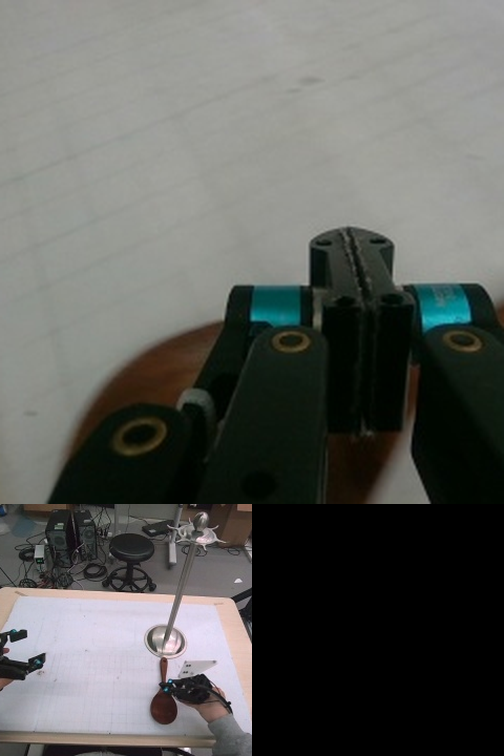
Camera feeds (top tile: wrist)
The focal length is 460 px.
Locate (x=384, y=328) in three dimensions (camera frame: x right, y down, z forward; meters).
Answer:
(0.020, 0.012, 0.067)

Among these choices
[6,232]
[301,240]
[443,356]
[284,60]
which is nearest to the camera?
[443,356]

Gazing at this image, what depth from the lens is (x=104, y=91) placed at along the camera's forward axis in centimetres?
22.8

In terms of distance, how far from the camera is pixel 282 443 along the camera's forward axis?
0.05m

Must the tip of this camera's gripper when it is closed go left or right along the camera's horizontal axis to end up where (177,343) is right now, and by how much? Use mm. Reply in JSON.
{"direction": "left", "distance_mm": 45}

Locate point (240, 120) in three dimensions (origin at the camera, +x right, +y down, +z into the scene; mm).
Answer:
(-5, -58, 205)

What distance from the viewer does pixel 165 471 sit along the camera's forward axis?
4.8 cm

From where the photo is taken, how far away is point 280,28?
0.23m

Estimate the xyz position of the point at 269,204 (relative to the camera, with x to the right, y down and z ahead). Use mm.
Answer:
(7, -18, 179)

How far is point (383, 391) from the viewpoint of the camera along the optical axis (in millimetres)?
71

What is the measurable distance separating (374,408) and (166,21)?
0.24 m

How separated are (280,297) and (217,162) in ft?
0.42

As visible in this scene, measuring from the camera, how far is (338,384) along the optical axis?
71 millimetres

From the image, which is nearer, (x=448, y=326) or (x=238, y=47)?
(x=448, y=326)

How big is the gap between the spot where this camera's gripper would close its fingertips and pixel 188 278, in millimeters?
72

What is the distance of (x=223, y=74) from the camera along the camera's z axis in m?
0.22

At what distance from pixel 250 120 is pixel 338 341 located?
0.15 m

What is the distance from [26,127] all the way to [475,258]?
8.05 inches

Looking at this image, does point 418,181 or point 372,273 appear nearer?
point 372,273

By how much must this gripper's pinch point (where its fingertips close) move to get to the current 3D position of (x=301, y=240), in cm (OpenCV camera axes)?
(-0.2, -1.1, 5.8)

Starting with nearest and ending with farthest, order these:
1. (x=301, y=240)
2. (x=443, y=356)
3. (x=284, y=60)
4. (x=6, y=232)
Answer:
(x=443, y=356), (x=301, y=240), (x=6, y=232), (x=284, y=60)

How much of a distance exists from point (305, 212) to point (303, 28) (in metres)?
0.12

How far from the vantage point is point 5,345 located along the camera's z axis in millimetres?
166

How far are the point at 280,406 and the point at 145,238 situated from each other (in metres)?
0.14

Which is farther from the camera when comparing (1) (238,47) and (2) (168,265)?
(1) (238,47)

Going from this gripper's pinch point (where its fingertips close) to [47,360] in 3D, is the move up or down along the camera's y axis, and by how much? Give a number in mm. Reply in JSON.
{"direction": "down", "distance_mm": 30}

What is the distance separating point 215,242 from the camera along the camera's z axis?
0.572 feet
